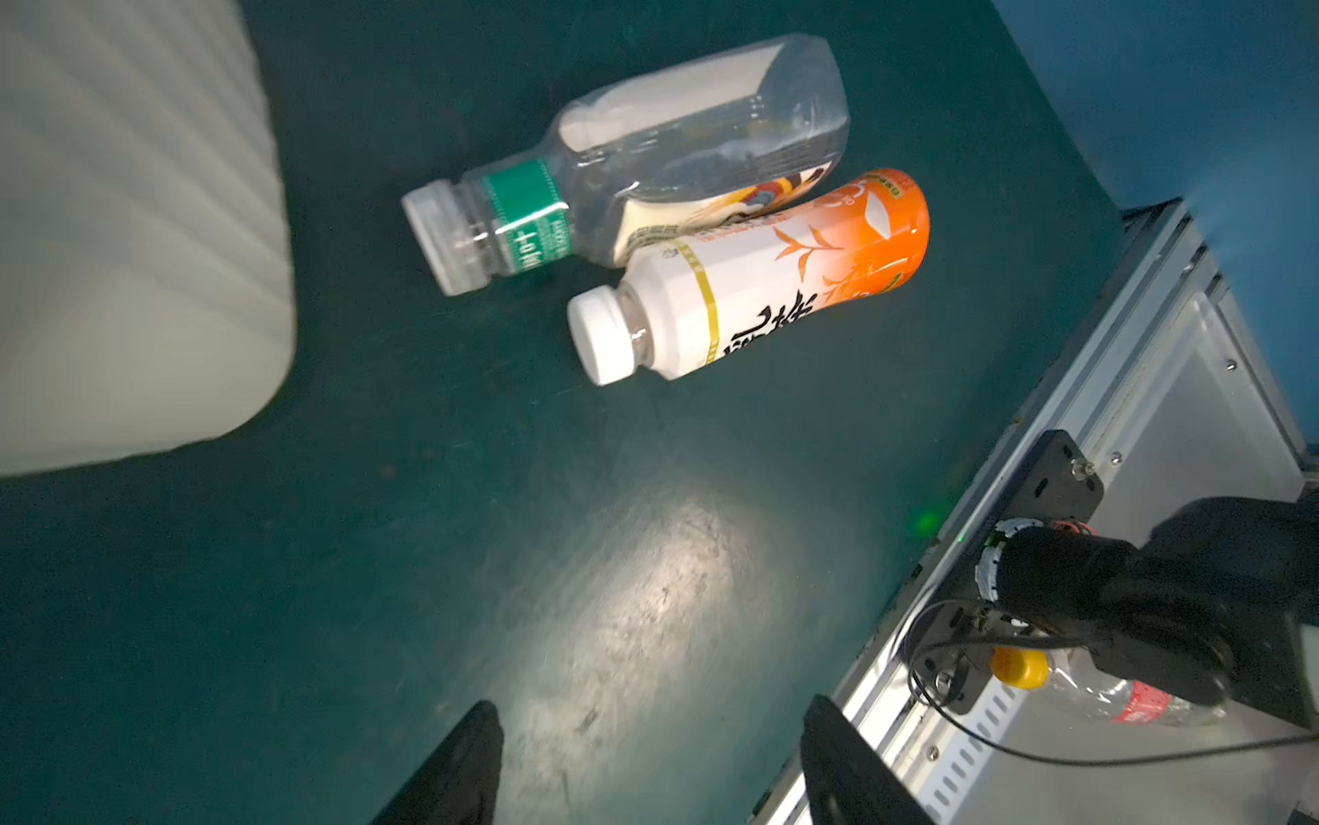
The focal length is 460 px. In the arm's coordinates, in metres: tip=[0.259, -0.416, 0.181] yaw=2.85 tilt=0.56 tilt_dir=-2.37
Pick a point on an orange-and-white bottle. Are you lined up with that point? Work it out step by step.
Orange-and-white bottle: pixel (707, 290)
Spot straight below the gripper: (568, 536)
Offset right in the image ≈ 0.056 m
Offset up in the image ≈ 0.111 m
Image right, in the arm's axes = (cos(yaw), sin(yaw)) = (cos(2.85), sin(2.85)) = (-0.958, 0.287)
Image up, in the arm's axes = (-sin(yaw), cos(yaw)) = (-0.287, -0.958)
Move = offset right * image right + offset up * image up = 0.056 * (-0.958, 0.287) + 0.111 * (-0.287, -0.958) = (-0.086, -0.090) m
Target = tip + move = (0.259, -0.416) + (-0.086, -0.090) = (0.173, -0.506) m
Length of the move = sqrt((-0.086)^2 + (-0.090)^2) = 0.124 m
Lined up (within 0.02 m)? 0.124 >= 0.02, so no
